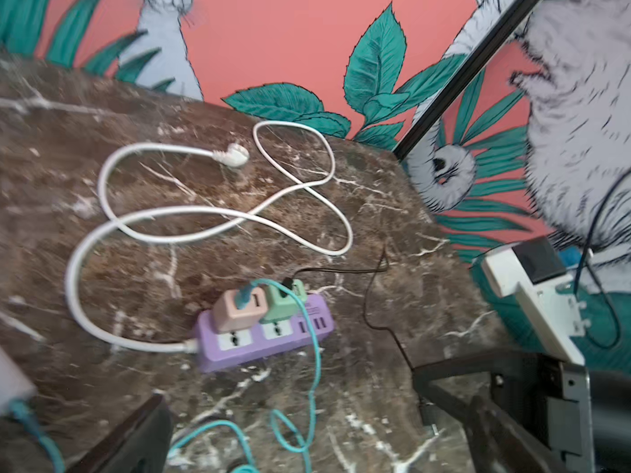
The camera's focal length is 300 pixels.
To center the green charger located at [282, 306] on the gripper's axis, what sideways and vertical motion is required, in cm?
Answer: left: 3.2 centimeters; down: 10.2 centimeters
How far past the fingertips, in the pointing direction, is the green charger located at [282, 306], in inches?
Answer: approx. 7.0 inches
